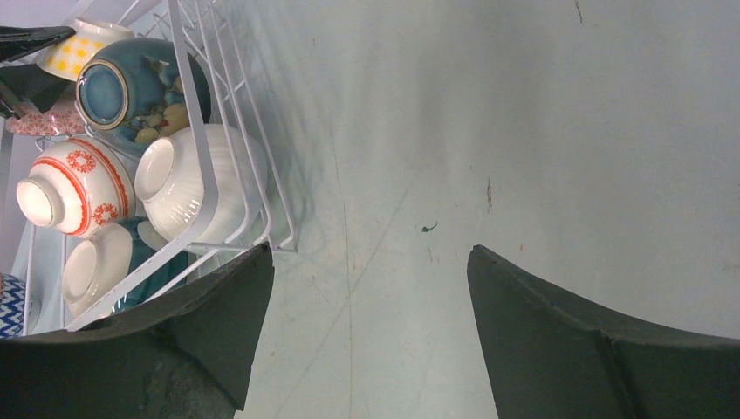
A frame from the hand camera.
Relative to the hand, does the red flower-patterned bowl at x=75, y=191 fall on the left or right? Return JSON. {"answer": "left"}
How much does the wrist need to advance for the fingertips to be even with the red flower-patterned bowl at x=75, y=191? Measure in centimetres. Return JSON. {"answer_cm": 15.9}
